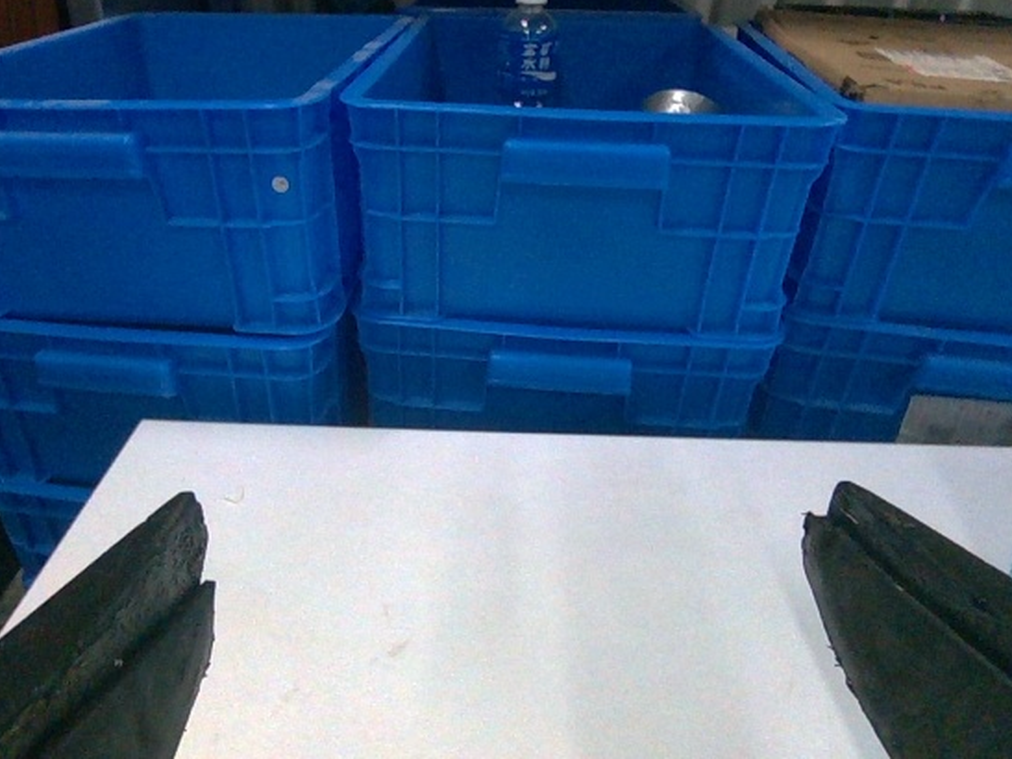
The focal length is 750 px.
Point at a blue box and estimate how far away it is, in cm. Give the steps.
Position in the image: (602, 213)
Opposite edges: (362, 161), (813, 180)
Apparent size = √((813 - 362)² + (180 - 161)²) = 451 px
Physical size ≈ 29.0 cm
Distance = focal length · physical size / apparent size = 750 · 29.0 / 451 = 48.2 cm
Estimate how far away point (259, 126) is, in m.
0.45
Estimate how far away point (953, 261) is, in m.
0.52
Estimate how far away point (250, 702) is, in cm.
34.7
